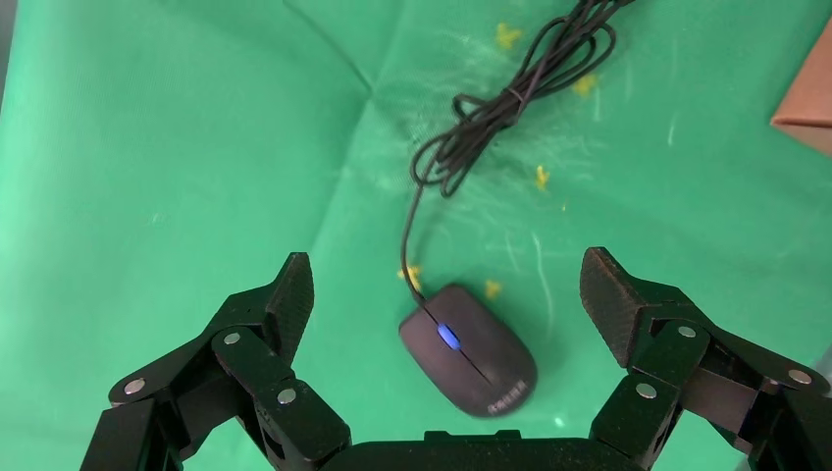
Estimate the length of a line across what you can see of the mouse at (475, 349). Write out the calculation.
True size: about 6.1 cm
Edge pixels: (436, 385), (504, 324)
Apparent size = sqrt((504 - 436)^2 + (385 - 324)^2) = 91 px
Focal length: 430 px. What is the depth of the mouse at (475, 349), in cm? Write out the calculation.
Depth = focal length * true size / apparent size = 430 * 6.1 / 91 = 28.8 cm
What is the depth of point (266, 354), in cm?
9.3
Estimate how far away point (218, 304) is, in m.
0.253
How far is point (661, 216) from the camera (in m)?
0.293
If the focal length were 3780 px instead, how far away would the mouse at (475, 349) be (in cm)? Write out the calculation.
Depth = focal length * true size / apparent size = 3780 * 6.1 / 91 = 253.4 cm
